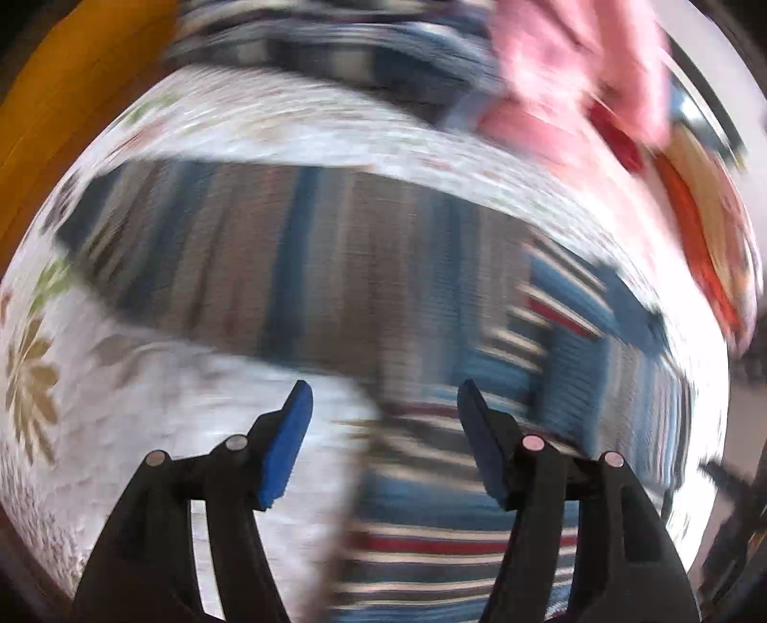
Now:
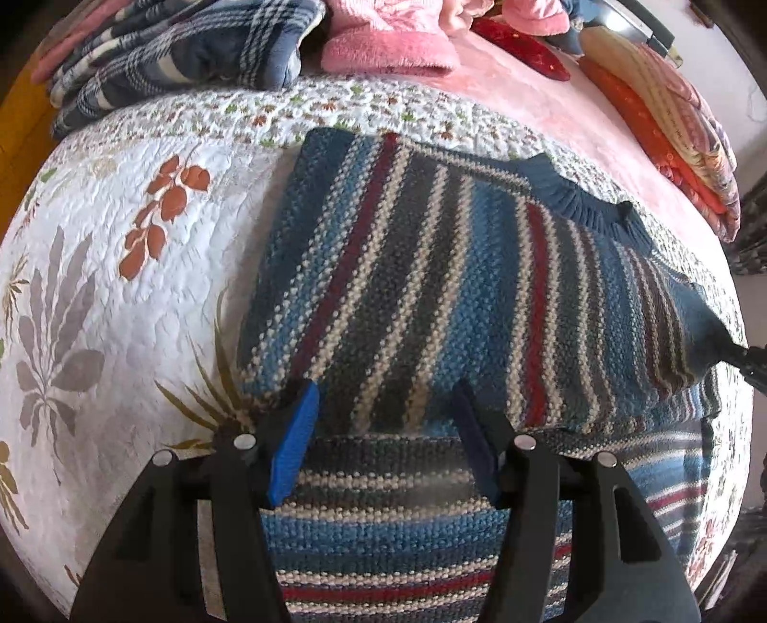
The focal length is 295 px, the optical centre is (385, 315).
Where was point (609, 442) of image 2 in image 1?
hidden
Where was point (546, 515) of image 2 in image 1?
on the gripper
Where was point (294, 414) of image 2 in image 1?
on the gripper
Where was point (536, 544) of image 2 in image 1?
on the gripper
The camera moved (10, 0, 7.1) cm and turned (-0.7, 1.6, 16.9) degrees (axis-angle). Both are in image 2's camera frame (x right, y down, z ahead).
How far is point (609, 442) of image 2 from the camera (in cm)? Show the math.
In image 1: hidden, so can't triangulate
Depth by eye ~ 14.1 cm
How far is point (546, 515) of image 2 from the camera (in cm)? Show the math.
In image 1: it moves with the camera, so can't triangulate
Depth by eye ~ 4.8 cm
